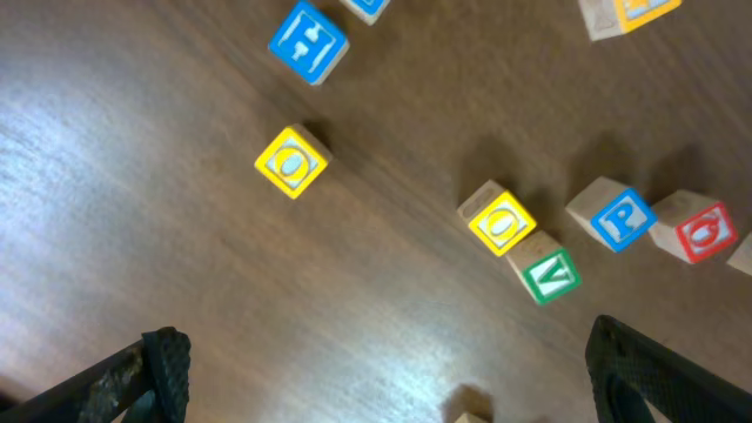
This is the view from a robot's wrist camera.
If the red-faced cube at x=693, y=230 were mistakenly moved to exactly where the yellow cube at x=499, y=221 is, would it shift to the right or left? Left
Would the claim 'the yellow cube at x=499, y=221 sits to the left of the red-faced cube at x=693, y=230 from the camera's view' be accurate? Yes
